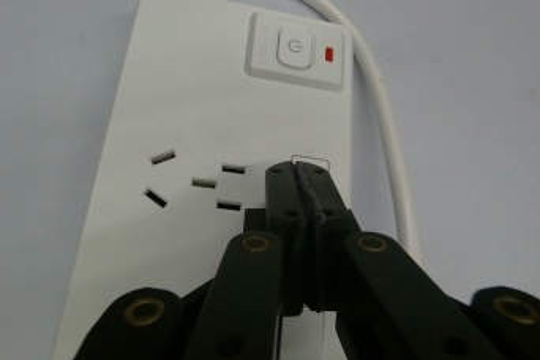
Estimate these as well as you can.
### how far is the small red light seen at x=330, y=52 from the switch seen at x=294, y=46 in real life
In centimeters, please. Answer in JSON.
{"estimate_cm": 1.5}

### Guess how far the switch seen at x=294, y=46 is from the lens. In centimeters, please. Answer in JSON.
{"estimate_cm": 13.1}

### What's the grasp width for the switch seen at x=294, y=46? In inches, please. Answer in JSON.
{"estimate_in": 0.5}

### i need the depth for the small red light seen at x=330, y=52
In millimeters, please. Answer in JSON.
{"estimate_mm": 134}

